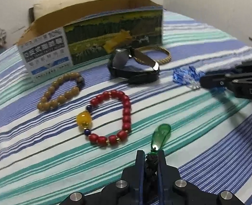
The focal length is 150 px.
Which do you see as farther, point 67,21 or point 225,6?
point 225,6

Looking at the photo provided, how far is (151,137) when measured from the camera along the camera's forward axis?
14.0 cm

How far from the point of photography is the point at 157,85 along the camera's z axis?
196 millimetres

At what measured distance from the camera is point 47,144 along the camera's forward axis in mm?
144

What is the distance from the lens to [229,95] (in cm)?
17.0

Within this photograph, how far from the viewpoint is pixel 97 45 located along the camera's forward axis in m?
0.249

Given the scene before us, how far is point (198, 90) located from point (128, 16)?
0.563 feet

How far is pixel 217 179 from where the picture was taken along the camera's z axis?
97 millimetres

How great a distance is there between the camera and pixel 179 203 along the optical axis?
0.056 m

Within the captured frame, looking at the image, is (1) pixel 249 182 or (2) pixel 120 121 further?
(2) pixel 120 121

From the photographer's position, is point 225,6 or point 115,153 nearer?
point 115,153

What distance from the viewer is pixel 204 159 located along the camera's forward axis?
115mm

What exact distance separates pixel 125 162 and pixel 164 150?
3.8 cm

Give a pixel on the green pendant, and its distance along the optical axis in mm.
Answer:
(161, 135), 134 mm

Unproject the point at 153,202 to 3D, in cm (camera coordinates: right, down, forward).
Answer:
(1.9, 7.7, 9.4)

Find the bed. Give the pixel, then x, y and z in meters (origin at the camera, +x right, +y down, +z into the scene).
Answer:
(222, 140), at (0.098, 0.038, 0.125)

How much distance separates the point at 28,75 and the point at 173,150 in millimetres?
313

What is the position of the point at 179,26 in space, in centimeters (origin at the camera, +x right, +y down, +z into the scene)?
(15.7, -24.5, 39.8)

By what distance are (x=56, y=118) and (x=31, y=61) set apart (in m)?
0.131
